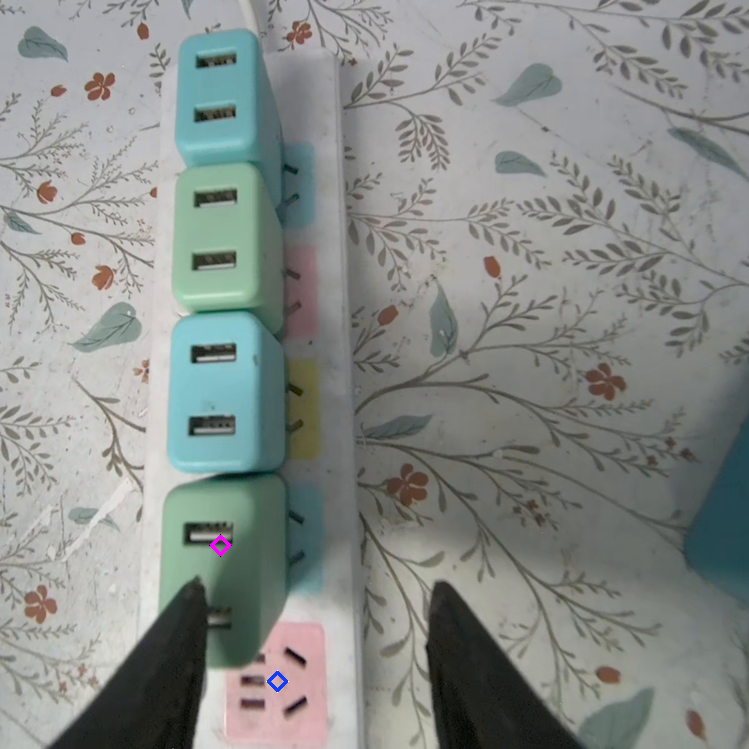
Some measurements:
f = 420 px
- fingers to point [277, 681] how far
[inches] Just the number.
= 2.6
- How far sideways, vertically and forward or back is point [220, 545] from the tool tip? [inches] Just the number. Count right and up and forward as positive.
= (-0.9, +0.2, +0.5)
